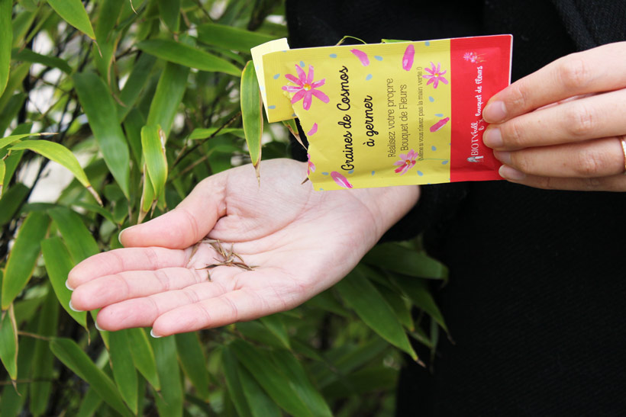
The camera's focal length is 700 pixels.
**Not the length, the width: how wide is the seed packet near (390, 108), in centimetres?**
6.8

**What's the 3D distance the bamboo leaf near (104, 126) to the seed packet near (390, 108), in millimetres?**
173

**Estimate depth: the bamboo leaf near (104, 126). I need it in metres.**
0.406

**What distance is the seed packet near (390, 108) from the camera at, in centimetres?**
33.3

